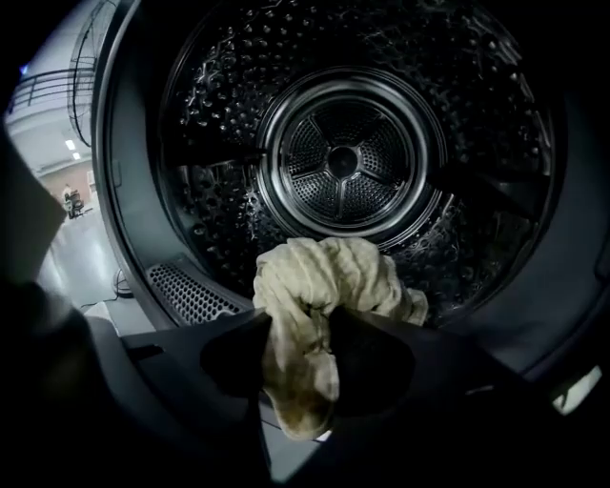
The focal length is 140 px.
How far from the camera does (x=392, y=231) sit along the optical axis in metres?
0.387

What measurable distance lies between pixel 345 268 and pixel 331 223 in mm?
386

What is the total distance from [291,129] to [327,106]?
13.5 centimetres

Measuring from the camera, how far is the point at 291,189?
0.484m

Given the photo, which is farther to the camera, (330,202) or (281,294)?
(330,202)

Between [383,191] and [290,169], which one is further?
[290,169]

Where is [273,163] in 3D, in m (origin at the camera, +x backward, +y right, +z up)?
(-0.448, -0.119, 0.256)

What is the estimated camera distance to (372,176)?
39.0 cm

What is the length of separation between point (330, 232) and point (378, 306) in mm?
384

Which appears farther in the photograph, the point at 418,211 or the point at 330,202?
the point at 330,202

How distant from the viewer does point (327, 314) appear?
3.47 inches

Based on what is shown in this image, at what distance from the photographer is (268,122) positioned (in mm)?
372

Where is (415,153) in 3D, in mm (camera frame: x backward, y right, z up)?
(-303, 289, 231)

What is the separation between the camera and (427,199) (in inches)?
12.17

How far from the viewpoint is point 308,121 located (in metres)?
0.382

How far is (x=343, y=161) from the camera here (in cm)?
40.4

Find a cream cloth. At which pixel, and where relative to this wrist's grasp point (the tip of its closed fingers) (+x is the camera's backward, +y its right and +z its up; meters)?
[324,277], offset (0.014, 0.018, 0.027)

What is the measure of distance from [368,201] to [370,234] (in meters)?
0.103
